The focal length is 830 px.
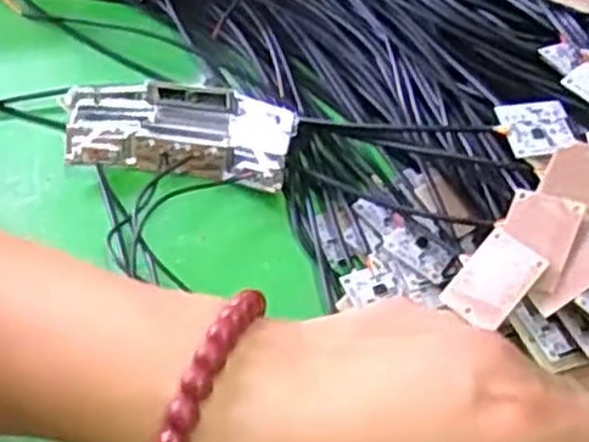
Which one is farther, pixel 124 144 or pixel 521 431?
pixel 124 144

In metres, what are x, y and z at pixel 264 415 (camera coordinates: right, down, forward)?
(-0.007, 0.047, 0.201)

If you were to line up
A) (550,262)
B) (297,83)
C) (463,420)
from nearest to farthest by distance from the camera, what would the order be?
(463,420) → (550,262) → (297,83)

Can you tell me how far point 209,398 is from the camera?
0.669ft

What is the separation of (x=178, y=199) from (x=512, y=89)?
143 mm

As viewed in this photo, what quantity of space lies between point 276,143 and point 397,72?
63mm

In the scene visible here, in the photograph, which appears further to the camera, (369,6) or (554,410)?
(369,6)

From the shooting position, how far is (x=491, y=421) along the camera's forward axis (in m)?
0.203

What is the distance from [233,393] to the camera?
0.204m

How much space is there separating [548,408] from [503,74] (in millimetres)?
172

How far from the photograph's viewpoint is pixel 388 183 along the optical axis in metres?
0.333

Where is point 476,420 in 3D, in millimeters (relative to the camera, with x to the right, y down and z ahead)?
(44, 48, 203)

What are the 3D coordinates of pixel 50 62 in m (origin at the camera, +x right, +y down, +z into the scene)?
(-0.119, -0.077, 0.398)

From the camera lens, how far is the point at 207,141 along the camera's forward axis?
34.9cm

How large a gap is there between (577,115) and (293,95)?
119mm

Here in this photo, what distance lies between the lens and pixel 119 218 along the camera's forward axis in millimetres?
347

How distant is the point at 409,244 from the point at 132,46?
0.171 meters

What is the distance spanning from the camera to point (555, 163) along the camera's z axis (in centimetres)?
29.3

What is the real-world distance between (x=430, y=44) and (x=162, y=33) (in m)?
0.127

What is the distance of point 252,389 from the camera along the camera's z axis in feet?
0.674

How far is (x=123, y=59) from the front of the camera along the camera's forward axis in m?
0.390

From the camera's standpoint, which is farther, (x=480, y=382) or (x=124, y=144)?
(x=124, y=144)

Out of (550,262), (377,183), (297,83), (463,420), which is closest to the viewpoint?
(463,420)
